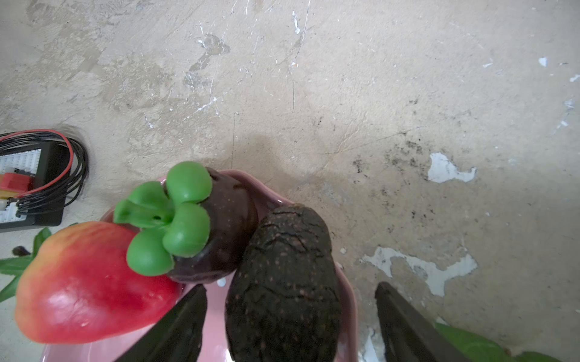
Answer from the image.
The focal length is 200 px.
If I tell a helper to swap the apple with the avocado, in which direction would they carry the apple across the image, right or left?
Right.
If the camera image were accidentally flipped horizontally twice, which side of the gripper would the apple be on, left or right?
Left.
